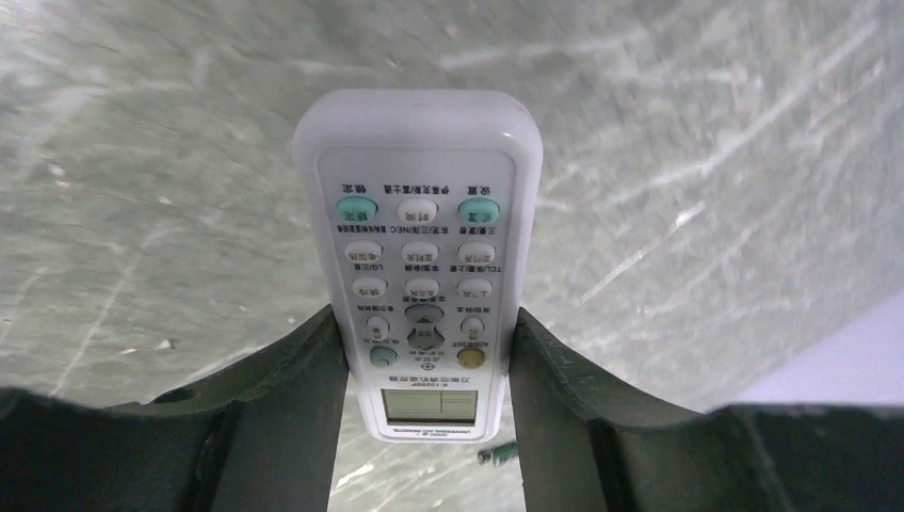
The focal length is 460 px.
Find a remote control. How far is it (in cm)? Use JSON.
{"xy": [419, 160], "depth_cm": 8.9}
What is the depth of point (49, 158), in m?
0.12
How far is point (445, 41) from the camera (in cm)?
14.4
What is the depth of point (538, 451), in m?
0.10
